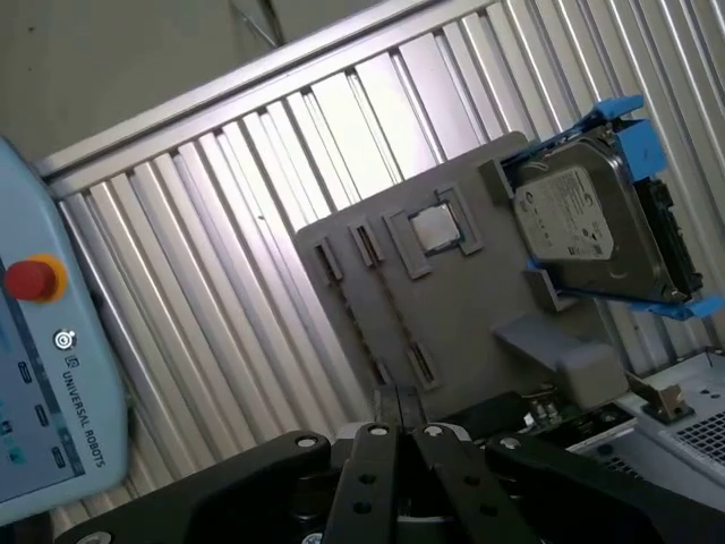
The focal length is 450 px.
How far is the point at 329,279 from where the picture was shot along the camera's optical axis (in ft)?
1.129

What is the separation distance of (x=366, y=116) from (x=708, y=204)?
0.301 m

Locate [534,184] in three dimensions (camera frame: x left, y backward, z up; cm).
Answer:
(-11.8, -30.9, 6.4)

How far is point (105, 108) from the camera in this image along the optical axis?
1.125 metres

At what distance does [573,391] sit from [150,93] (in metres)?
1.212

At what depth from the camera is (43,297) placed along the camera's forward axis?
1.087ft

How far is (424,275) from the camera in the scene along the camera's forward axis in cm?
36.8

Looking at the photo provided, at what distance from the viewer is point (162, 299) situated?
373mm

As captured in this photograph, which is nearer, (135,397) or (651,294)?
(651,294)

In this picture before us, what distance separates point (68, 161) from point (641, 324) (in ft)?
1.642

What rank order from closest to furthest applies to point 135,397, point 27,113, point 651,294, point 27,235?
point 651,294 < point 27,235 < point 135,397 < point 27,113

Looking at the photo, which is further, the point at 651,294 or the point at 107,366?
the point at 107,366

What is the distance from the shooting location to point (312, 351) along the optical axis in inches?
14.92

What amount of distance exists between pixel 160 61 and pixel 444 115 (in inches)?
40.82

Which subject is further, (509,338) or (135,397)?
(135,397)

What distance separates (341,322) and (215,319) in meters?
0.106

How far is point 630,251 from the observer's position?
9.47 inches

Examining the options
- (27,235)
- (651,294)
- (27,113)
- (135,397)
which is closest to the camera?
(651,294)

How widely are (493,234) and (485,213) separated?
1.8cm

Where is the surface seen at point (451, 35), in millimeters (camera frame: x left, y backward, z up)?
(-72, -363, 197)

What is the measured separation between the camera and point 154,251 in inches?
14.52

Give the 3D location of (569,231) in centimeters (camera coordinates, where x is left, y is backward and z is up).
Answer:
(-13.5, -29.3, 3.0)

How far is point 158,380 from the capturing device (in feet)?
1.238
